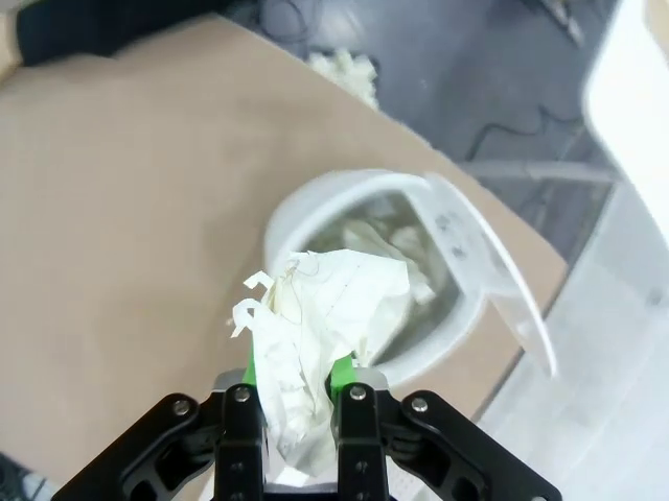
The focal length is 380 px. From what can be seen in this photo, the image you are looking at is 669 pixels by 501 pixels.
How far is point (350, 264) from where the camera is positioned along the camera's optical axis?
0.14 metres

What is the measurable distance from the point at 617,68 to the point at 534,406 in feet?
4.39

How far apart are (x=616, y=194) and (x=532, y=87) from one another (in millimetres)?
646

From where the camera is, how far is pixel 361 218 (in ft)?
0.93

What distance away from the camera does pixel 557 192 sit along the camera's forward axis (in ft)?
4.66

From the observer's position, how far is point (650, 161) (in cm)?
42.3

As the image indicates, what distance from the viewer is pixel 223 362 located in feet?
1.18

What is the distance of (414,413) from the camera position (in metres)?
0.10

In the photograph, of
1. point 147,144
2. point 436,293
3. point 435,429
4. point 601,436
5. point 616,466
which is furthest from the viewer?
point 601,436

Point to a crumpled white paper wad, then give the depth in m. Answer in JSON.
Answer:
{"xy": [314, 324], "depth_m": 0.127}

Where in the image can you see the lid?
(491, 271)

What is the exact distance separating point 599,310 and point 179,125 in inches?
61.76

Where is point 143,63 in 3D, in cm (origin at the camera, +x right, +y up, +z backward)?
(-16.8, 17.3, -27.4)

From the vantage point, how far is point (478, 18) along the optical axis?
1.18 metres

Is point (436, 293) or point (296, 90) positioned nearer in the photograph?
point (436, 293)

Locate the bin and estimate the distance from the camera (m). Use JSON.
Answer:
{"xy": [314, 214], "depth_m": 0.201}

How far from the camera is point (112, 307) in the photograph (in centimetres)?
32.1

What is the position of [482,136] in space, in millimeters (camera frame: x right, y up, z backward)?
(547, 458, -1289)

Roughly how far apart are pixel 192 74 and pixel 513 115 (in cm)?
136.5

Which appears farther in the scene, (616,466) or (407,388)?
(616,466)
